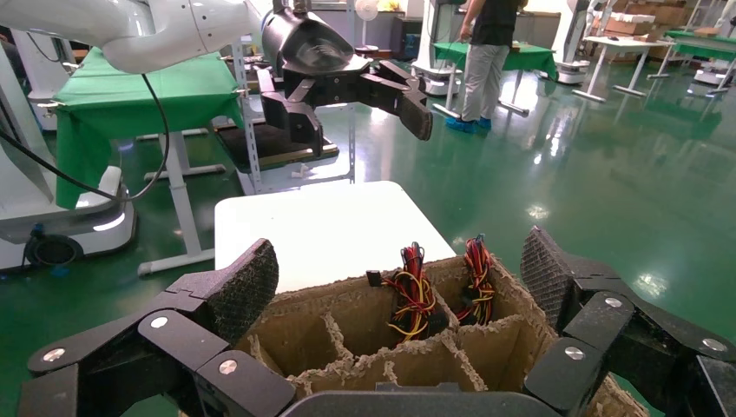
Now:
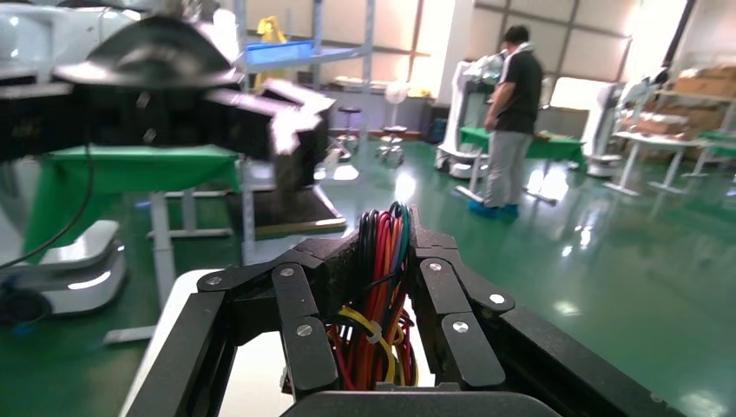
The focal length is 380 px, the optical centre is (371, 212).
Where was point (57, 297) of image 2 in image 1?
[84, 240]
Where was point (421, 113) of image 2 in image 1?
[391, 28]
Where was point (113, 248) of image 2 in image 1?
[122, 192]
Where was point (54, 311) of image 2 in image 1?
[84, 252]
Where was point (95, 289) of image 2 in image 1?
[116, 230]
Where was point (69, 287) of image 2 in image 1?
[95, 229]
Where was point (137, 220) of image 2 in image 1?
[127, 164]
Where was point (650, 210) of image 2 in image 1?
[615, 114]
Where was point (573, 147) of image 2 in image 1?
[544, 55]
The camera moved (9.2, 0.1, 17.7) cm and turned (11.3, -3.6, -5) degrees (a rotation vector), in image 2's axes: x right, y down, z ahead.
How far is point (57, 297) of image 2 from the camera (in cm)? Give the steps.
Match in image 1: (84, 240)
Lens distortion: small
Without the rotation = (84, 240) rotated by (-11.3, 3.6, 5) degrees = (108, 290)
Disparity in x = 108 - 57 = 51 px
Pixels from centre = 108 - 371 = -263 px
Depth = (focal length * move right - pixels from centre * move ahead) / disparity = (380 * 9.2 - (-263) * 17.7) / 51 = (3496 - (-4655.1)) / 51 = 8151.1 / 51 = 159.8 cm
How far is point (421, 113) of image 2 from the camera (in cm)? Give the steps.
Match in image 1: (391, 28)
Lens distortion: small
Without the rotation = (391, 28) rotated by (-11.3, 3.6, 5) degrees = (425, 116)
Disparity in x = 425 - 421 = 4 px, too small to triangulate
Estimated depth ~ 635.3 cm
